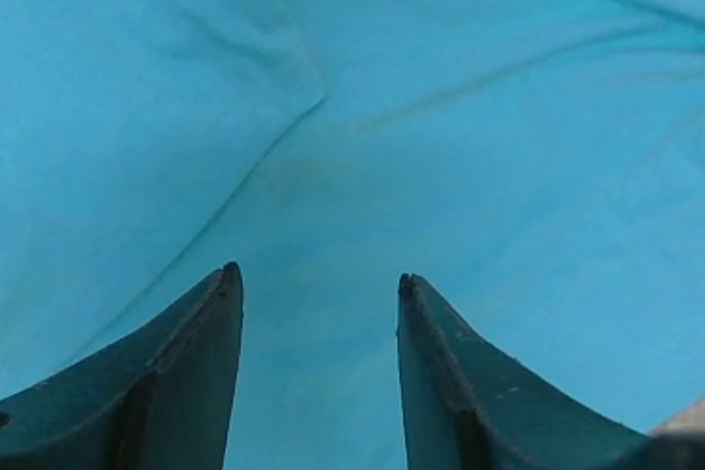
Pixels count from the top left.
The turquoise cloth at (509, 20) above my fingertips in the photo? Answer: Yes
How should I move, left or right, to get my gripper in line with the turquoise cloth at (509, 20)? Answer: Right
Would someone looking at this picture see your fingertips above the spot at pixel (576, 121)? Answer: No
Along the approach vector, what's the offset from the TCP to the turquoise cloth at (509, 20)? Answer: 6.6 inches
